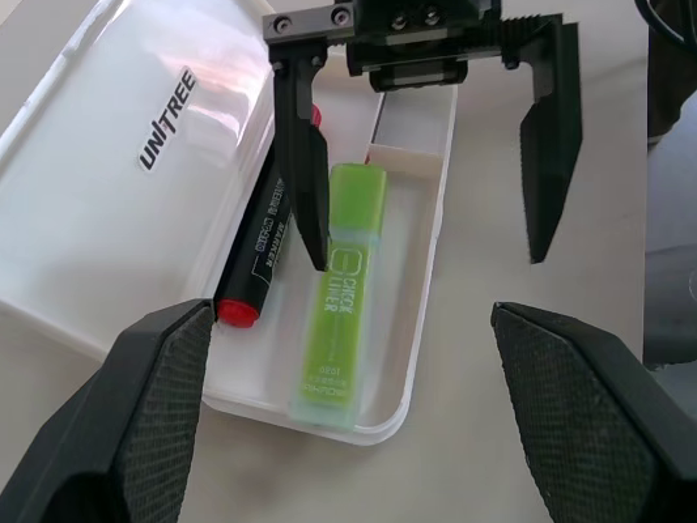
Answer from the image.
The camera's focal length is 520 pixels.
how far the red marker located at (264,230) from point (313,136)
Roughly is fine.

From the red marker located at (264,230) to point (313,136) it is 2 inches.

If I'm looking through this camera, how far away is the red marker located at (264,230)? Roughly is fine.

The red marker located at (264,230) lies at roughly 9 inches from the camera.

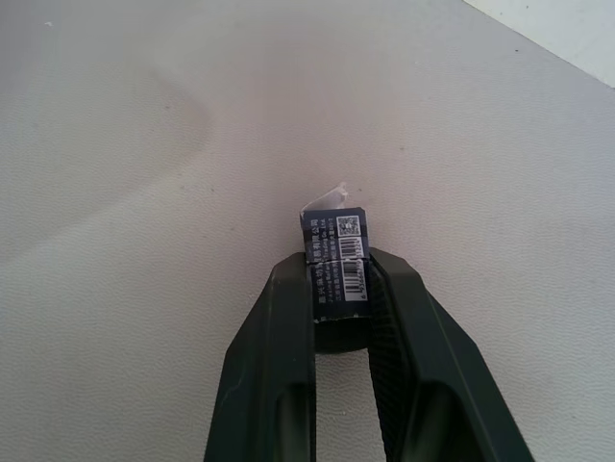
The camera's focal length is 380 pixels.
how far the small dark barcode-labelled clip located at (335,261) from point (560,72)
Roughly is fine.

From the small dark barcode-labelled clip located at (335,261) to point (560,72) it is 4 inches.

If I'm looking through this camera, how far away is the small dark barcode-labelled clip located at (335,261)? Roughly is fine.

The small dark barcode-labelled clip located at (335,261) lies at roughly 3 inches from the camera.

